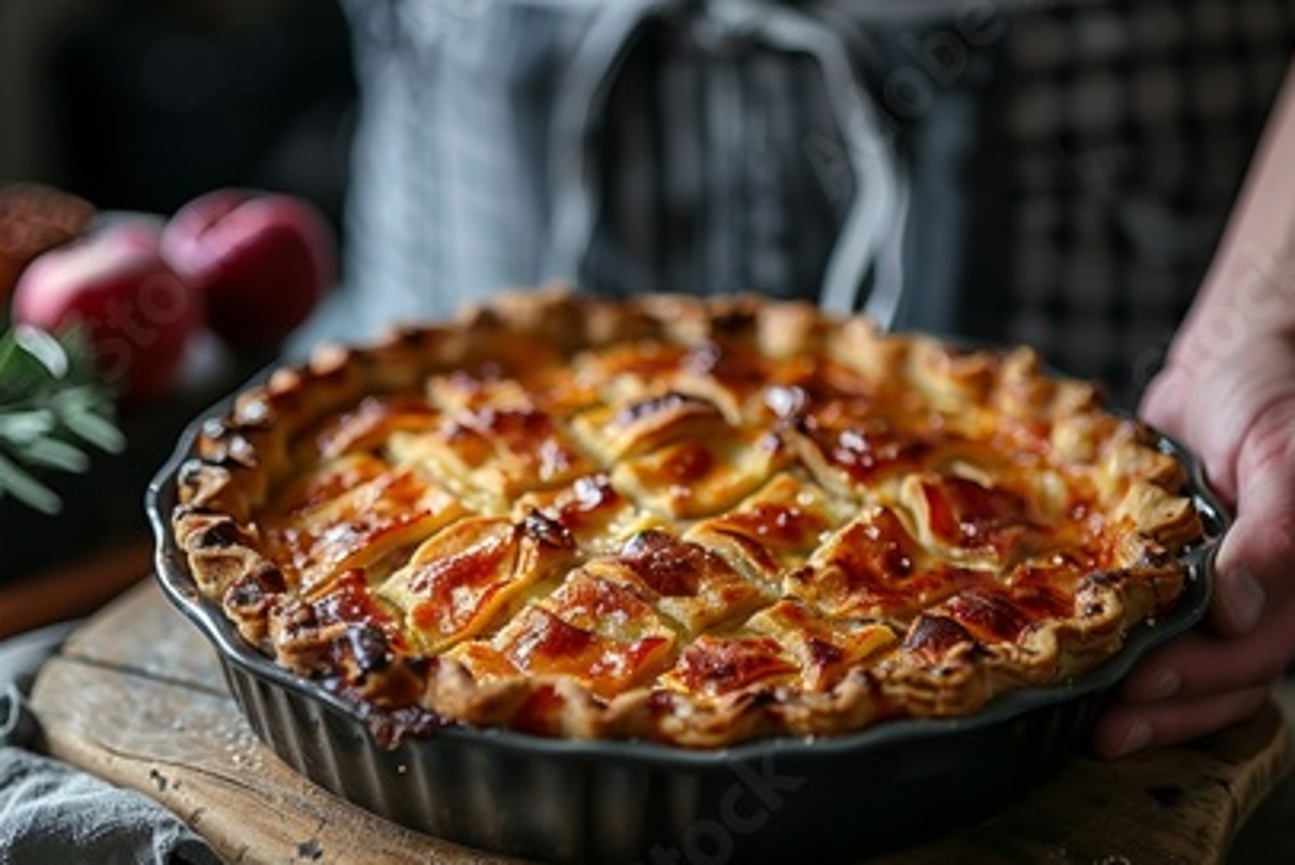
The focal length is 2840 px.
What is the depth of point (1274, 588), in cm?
73.7
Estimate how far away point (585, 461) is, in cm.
80.3
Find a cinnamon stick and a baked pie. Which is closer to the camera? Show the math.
Cinnamon stick: pixel (52, 595), depth ≈ 89.0 cm
Baked pie: pixel (680, 521), depth ≈ 77.2 cm
Compare the depths: 77.2 < 89.0
Closer to the camera: baked pie
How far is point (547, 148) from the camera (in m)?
1.02
